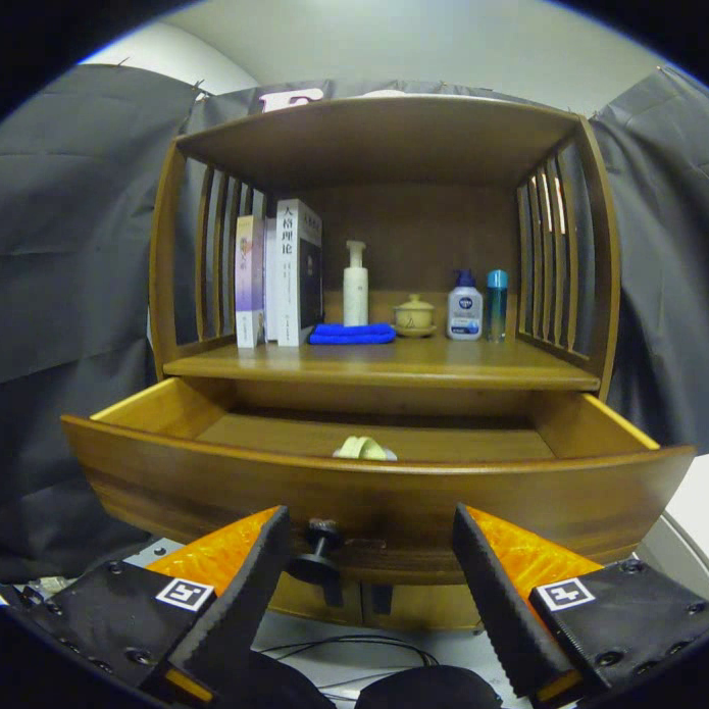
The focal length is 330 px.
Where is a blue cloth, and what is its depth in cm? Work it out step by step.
Pixel: (351, 331)
Edges: (309, 335), (396, 333)
Apparent size = √((396 - 309)² + (335 - 333)²) = 87 px
Actual size ≈ 13.8 cm
Depth = focal length · actual size / apparent size = 330 · 13.8 / 87 = 52.3 cm
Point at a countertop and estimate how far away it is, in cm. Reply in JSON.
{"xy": [433, 362], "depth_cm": 38.7}
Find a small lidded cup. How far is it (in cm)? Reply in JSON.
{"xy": [414, 315], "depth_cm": 56.7}
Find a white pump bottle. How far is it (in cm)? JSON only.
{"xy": [355, 284], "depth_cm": 55.4}
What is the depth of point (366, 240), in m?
0.623
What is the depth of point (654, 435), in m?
0.760
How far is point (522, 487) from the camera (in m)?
0.155
